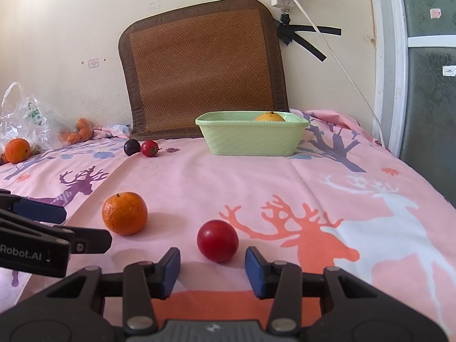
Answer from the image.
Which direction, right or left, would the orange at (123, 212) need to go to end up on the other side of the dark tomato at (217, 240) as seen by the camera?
right
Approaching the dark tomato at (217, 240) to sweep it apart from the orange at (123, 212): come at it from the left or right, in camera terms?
left
